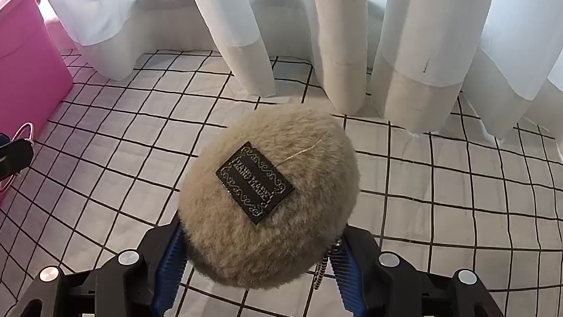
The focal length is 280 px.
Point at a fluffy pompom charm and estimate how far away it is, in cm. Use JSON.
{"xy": [268, 194], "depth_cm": 8.4}
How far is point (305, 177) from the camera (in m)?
0.08
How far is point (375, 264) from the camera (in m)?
0.07
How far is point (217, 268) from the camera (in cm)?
8.4
